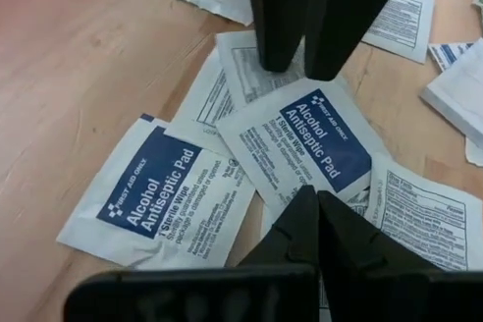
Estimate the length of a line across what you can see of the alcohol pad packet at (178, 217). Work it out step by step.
Actual span ≈ 5.2 cm
Endpoints: (97, 174), (231, 246)
Span in the image = √((231 - 97)² + (246 - 174)²) = 152 px
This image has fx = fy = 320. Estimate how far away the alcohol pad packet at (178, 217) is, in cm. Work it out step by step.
Distance from the camera = focal length · actual span / span in the image = 320 · 5.2 / 152 = 10.9 cm
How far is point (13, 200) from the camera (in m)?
0.10
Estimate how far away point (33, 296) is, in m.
0.09
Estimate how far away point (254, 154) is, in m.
0.12
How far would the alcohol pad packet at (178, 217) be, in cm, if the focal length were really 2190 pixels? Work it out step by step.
Distance from the camera = focal length · actual span / span in the image = 2190 · 5.2 / 152 = 74.9 cm
